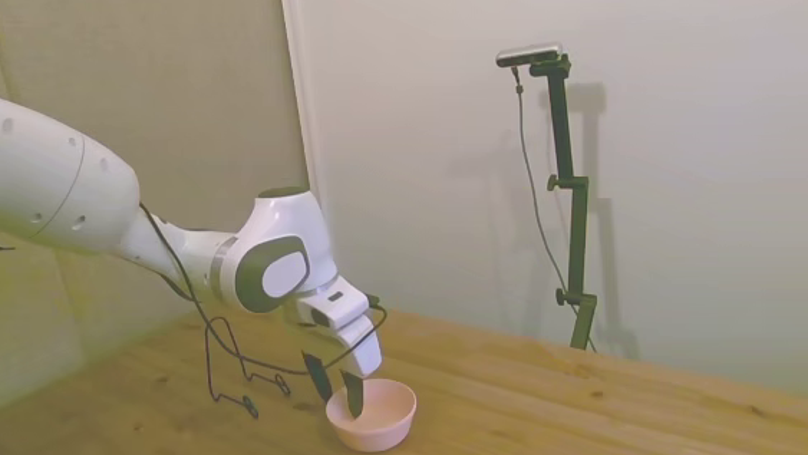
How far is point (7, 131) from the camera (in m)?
0.446
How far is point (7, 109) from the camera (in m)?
0.457
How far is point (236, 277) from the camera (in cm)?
64.6
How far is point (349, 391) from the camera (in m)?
0.795
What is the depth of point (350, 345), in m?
0.718
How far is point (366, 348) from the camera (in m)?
0.730
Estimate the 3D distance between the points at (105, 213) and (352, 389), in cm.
43.3
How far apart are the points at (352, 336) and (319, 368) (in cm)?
16.5
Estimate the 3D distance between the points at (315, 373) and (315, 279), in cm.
19.5
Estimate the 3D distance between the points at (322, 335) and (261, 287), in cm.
16.4
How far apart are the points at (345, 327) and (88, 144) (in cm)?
37.7
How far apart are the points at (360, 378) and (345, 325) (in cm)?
11.1
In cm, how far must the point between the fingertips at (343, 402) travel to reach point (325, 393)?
3.6
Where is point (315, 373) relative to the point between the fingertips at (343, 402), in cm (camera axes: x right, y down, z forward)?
-4.4, -4.2, 0.6
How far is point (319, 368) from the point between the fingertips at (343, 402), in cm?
6.3
